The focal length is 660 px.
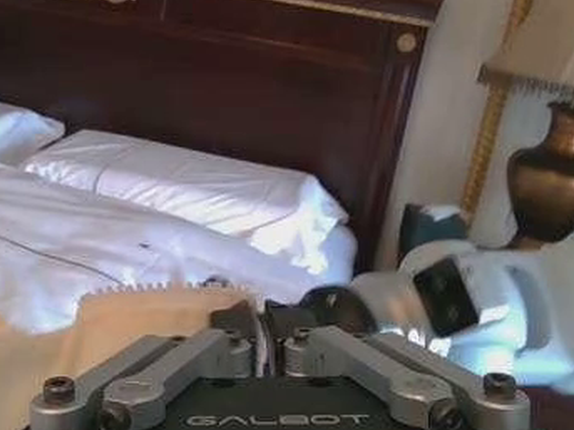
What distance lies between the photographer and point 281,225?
4.505 ft

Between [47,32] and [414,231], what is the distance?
3.816ft

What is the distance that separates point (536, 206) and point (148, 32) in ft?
3.547

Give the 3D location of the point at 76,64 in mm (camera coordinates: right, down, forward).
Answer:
(-609, -436, 1835)

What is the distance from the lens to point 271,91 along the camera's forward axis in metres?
1.756

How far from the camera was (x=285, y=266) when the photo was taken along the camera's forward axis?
3.795 ft

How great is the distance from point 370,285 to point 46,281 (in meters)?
0.658

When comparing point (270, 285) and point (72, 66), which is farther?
point (72, 66)

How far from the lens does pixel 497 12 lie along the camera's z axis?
166.7cm

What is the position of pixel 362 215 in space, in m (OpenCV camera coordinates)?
(0.198, -0.003, 1.800)

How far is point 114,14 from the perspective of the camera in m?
1.775

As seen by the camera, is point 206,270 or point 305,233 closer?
point 206,270

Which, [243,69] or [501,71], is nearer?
[501,71]

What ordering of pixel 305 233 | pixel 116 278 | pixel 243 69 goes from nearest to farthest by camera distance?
pixel 116 278 < pixel 305 233 < pixel 243 69

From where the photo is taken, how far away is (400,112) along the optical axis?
5.643ft

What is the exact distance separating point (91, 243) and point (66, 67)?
976mm

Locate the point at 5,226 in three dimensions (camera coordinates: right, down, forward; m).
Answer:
(-0.459, 0.020, 1.043)

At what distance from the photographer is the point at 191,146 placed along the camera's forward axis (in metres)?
1.839

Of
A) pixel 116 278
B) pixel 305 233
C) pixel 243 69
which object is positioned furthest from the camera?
pixel 243 69

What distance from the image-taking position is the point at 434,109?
5.755ft

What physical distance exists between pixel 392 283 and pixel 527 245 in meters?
1.238

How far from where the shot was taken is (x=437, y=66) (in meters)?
1.725

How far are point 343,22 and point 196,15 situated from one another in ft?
1.298
